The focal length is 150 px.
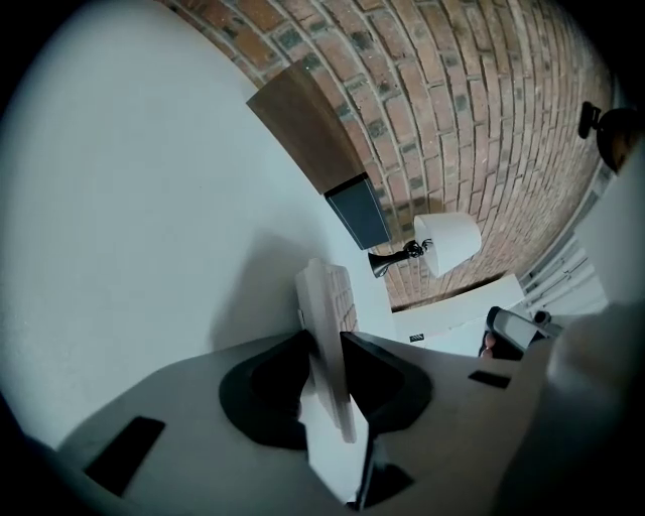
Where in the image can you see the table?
(132, 201)

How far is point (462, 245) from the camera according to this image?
0.366 metres

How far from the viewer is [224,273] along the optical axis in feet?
0.308

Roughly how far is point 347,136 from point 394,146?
19.7cm

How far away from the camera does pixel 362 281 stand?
1.151 ft

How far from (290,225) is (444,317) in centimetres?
154.7

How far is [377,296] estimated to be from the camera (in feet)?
1.520

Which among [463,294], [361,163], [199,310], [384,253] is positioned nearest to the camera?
[199,310]

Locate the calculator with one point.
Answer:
[328,312]

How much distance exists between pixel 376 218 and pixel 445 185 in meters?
0.301

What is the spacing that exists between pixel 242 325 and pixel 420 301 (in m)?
1.623

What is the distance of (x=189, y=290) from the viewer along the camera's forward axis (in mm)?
71

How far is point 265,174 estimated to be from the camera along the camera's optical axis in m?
0.159

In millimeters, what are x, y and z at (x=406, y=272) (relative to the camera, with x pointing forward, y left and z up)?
(824, -477, -96)

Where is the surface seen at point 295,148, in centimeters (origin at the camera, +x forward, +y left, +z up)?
(21.4, 4.7, 17.4)

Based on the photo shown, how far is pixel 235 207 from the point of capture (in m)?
0.115

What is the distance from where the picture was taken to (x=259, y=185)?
0.481 feet

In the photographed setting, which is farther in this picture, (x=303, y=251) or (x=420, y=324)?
(x=420, y=324)

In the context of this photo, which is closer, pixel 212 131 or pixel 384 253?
pixel 212 131
